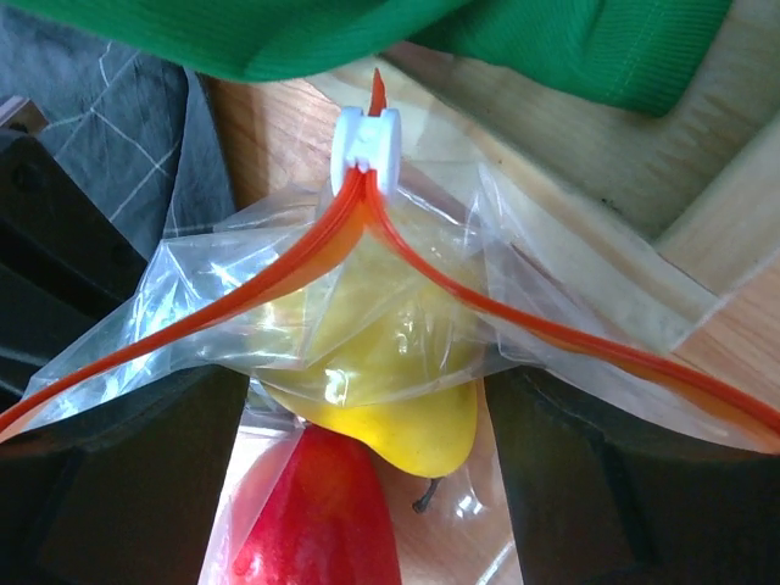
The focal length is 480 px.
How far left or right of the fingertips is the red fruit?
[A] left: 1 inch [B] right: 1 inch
[A] left: 1 inch
